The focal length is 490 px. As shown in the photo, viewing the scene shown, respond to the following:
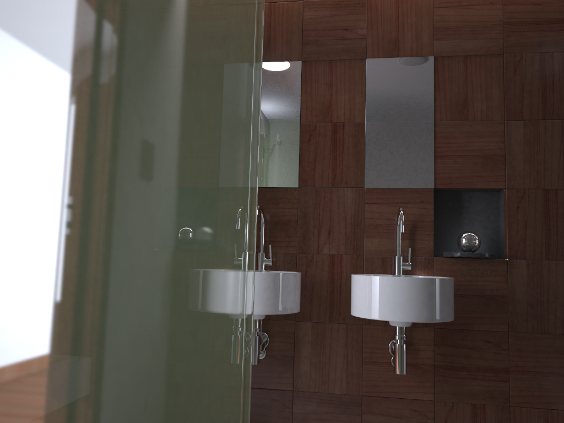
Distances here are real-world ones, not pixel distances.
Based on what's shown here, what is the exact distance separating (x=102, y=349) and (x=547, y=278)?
2224mm

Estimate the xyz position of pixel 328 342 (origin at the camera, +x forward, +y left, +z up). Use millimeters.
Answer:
(2264, -216, -609)

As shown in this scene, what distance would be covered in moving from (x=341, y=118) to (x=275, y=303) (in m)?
0.97

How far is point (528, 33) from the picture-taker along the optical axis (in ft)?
7.46

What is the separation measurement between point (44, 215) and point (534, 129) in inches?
92.8

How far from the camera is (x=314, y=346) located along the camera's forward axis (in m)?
2.27

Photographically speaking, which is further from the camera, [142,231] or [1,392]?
[142,231]

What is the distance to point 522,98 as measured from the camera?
2246mm

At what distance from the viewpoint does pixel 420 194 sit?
2.27 m

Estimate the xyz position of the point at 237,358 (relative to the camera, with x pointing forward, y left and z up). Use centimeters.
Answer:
(73, 7, -22)

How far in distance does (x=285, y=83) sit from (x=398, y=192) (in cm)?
77

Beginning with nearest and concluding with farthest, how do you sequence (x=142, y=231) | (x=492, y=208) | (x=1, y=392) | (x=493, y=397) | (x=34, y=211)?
(x=1, y=392) → (x=34, y=211) → (x=142, y=231) → (x=493, y=397) → (x=492, y=208)

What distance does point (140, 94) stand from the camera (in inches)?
15.8

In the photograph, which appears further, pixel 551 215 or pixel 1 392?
pixel 551 215

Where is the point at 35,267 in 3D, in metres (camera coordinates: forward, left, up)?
(0.28, 0.14, -0.03)

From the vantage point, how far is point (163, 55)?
448 millimetres

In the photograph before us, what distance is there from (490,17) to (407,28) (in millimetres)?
381

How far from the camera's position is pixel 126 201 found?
381 millimetres

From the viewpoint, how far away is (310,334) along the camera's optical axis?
228cm

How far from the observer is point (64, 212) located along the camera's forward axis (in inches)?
11.9

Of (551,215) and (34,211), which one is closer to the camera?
(34,211)

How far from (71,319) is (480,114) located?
2284 millimetres

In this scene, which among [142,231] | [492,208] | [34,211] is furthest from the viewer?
[492,208]
